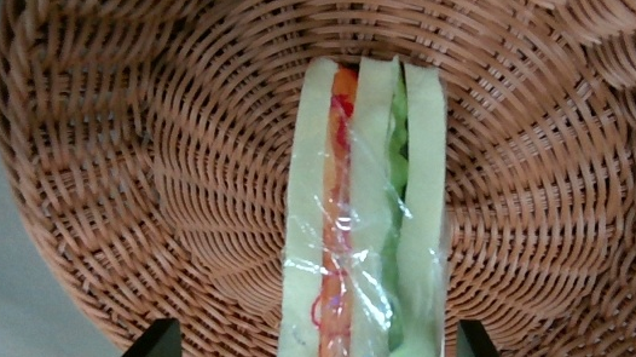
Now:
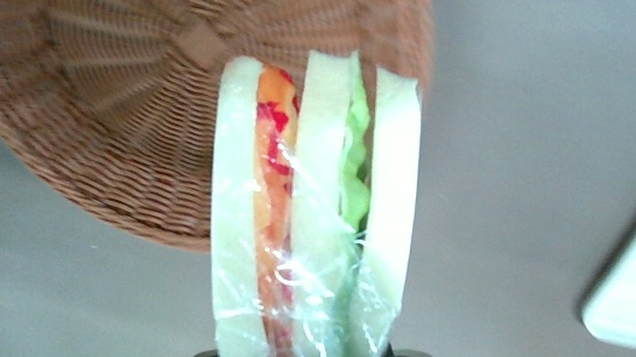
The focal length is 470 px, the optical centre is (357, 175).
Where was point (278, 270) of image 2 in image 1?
moved
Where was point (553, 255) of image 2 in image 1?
out of view
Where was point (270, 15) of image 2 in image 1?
[478, 213]
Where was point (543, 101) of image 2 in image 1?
out of view
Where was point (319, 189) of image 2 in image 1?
moved
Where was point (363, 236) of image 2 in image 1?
moved
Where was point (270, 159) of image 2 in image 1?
moved
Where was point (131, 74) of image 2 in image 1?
[242, 210]
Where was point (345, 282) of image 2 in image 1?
moved
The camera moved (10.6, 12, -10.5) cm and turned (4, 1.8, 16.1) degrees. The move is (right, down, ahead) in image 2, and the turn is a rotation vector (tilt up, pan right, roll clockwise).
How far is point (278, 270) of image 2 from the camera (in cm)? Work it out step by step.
In image 1: it moved, so can't triangulate
Depth ≈ 10.8 cm
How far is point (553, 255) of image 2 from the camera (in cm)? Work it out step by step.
In image 1: out of view, so can't triangulate
Depth ≈ 41.4 cm
